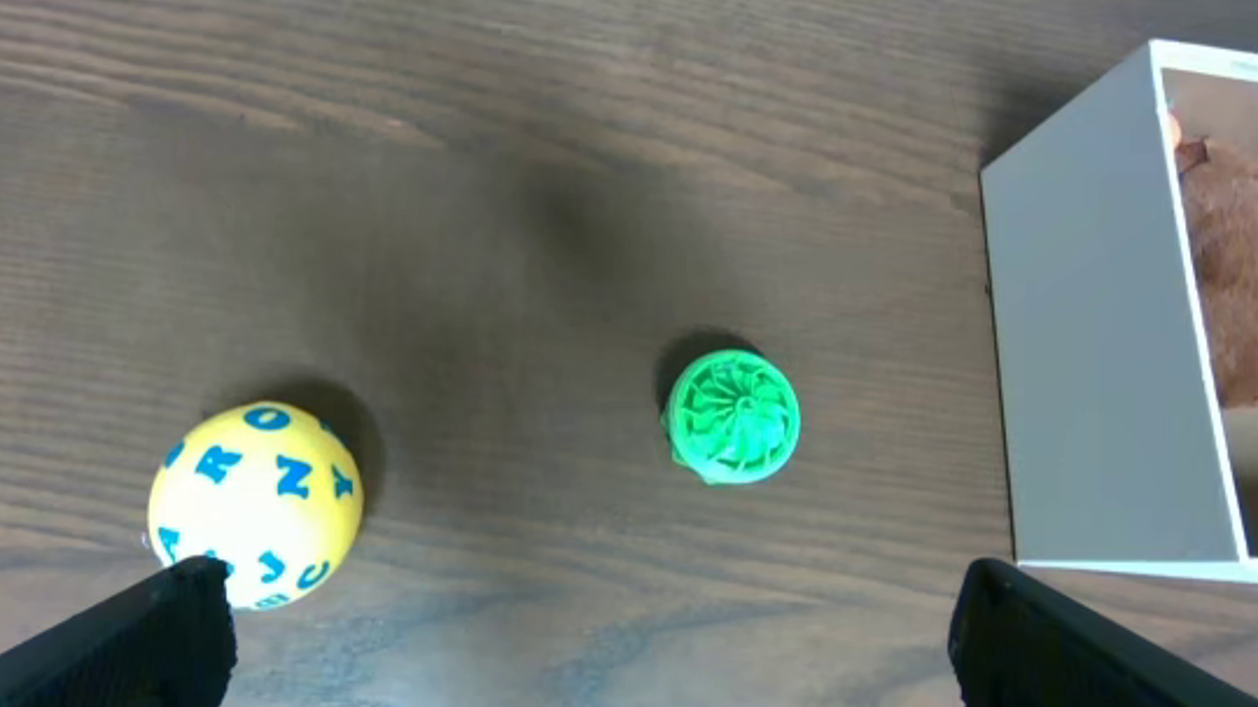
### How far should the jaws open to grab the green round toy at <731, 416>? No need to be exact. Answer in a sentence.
A grasp on the green round toy at <731, 416> requires a jaw opening of about 5 cm.

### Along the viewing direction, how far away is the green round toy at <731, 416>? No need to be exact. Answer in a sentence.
The estimated depth of the green round toy at <731, 416> from the camera is 29 cm.

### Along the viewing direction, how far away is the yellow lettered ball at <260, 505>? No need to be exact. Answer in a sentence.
Seen from the camera, the yellow lettered ball at <260, 505> lies at a depth of 23 cm.

